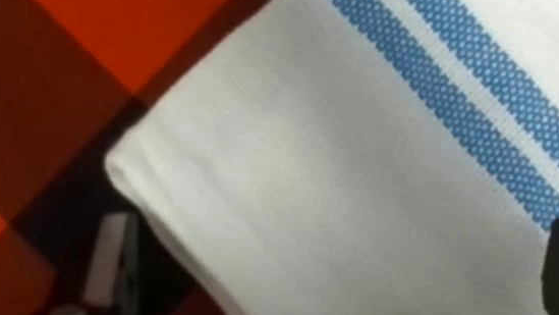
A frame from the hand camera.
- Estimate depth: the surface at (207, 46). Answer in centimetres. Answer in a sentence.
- Along the camera's viewing axis, the surface at (207, 46) is 17.2 centimetres out.
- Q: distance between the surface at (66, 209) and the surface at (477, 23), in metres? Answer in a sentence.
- The Euclidean distance from the surface at (66, 209) to the surface at (477, 23) measures 0.104 metres.
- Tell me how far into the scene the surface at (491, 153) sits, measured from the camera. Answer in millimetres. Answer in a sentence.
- The depth of the surface at (491, 153) is 178 millimetres.
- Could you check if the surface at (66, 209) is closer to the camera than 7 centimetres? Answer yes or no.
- no
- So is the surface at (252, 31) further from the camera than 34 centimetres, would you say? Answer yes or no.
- no
